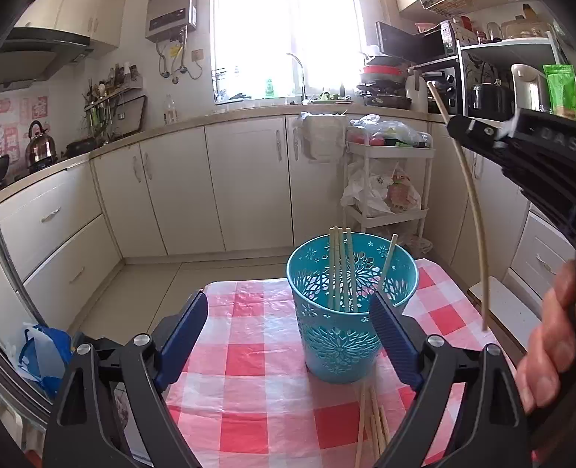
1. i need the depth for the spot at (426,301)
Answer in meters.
Approximately 0.34 m.
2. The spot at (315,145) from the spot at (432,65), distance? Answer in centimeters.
My estimate is 97 cm.
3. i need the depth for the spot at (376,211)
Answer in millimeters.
That's 861 mm.
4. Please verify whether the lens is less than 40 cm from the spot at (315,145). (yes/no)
No.
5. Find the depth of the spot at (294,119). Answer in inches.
Roughly 36 in from the viewpoint.
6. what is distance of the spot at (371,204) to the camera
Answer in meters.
Estimated at 0.84 m.
